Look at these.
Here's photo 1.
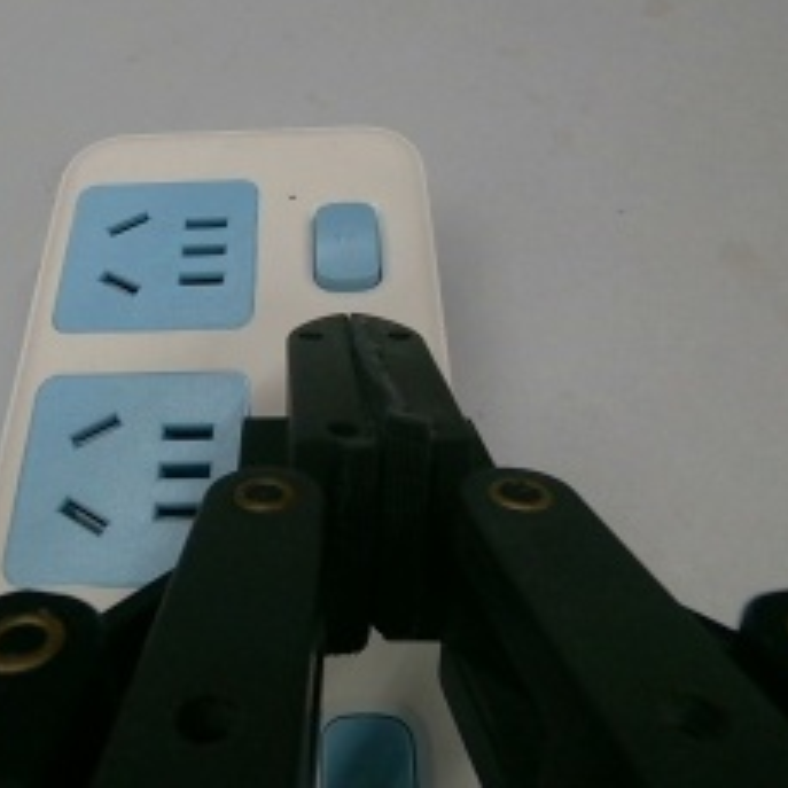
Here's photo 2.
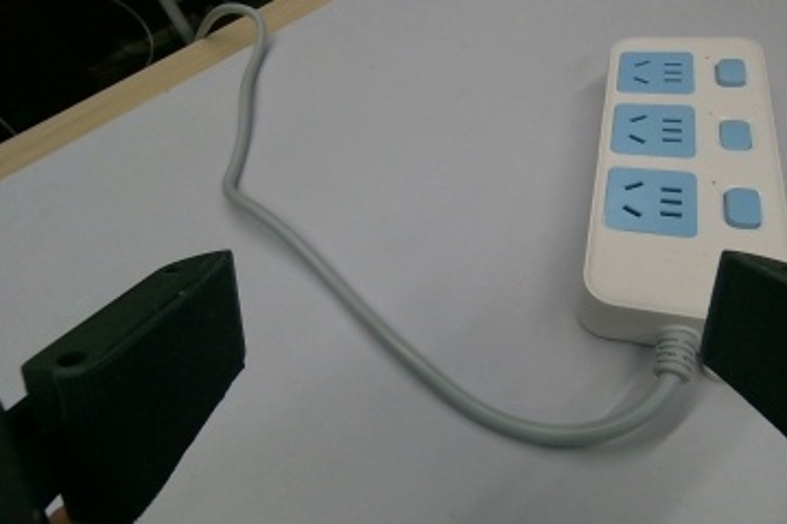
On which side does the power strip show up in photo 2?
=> right
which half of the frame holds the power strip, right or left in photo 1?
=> left
